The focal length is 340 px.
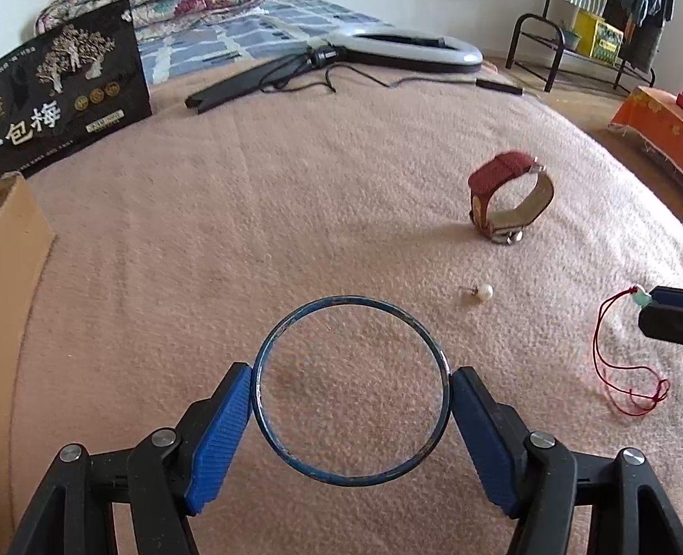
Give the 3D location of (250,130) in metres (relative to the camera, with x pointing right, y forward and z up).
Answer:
(-0.082, 0.278, 0.130)

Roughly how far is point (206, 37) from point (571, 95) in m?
1.777

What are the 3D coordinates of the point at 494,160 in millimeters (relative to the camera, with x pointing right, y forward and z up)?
(87, 175, 67)

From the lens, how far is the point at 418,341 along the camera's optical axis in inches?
6.23

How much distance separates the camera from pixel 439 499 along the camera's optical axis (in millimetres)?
113

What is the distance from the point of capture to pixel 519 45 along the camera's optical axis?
1490 millimetres

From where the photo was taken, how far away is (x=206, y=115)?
0.999ft

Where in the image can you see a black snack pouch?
[58, 92]

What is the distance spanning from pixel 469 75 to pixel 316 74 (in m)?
0.219

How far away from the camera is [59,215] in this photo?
0.215m

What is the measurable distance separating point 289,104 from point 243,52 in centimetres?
30.7

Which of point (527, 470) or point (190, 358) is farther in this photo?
point (190, 358)

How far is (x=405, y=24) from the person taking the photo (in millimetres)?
1363

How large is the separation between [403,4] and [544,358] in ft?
5.844

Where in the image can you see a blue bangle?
(351, 390)

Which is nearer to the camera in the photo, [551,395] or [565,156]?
[551,395]

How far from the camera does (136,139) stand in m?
0.284

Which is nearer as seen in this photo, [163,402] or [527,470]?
[527,470]

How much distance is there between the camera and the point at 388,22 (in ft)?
4.353

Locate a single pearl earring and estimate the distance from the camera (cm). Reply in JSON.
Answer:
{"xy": [484, 291], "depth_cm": 16.9}
